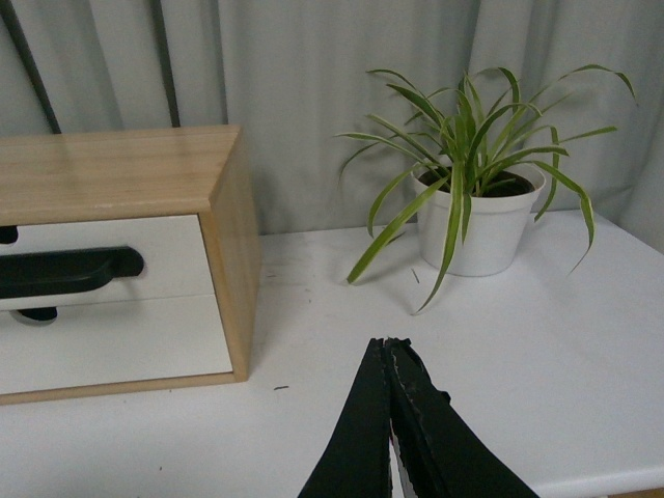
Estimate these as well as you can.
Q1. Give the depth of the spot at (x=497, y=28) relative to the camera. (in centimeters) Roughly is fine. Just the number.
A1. 57

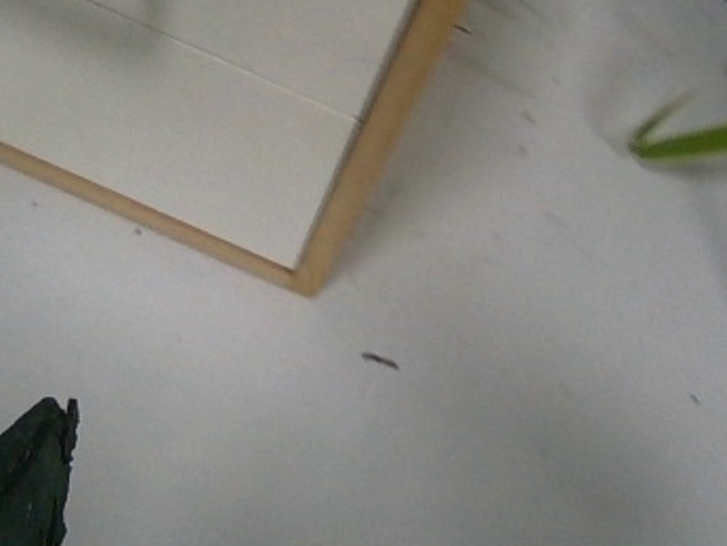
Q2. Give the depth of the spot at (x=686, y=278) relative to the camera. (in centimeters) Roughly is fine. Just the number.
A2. 44

